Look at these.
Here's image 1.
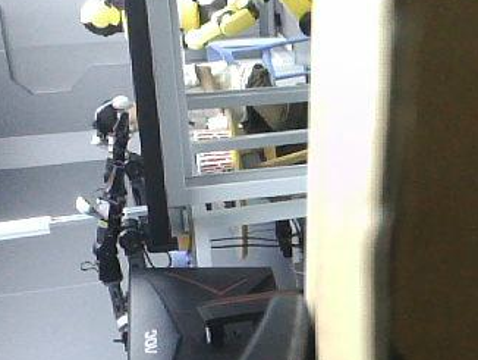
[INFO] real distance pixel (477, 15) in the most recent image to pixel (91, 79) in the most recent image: 17.8 feet.
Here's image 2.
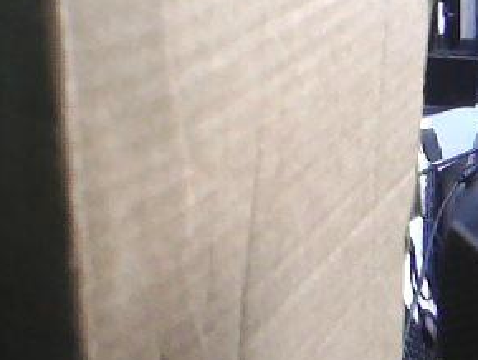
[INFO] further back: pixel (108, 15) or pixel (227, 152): Pixel (227, 152).
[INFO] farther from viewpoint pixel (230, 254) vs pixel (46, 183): Pixel (230, 254).
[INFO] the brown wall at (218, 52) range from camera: 0.4 feet.
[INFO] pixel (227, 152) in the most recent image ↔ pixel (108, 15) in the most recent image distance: 0.1 feet.
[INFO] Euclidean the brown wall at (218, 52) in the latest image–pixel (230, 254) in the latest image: 0.1 feet.
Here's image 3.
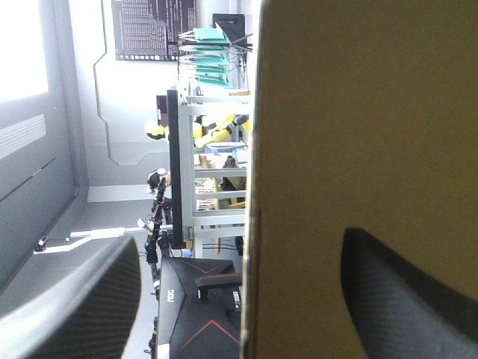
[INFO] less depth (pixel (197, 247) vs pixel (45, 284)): Pixel (197, 247).
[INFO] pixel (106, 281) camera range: 0.3 feet.
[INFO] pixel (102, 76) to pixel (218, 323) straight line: 14.3 feet.
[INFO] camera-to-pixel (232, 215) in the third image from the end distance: 7.1 feet.
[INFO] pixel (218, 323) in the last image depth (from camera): 4.8 feet.
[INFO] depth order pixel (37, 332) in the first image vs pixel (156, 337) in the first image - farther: Pixel (37, 332) in the first image.
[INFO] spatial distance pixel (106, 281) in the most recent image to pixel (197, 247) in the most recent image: 7.0 feet.
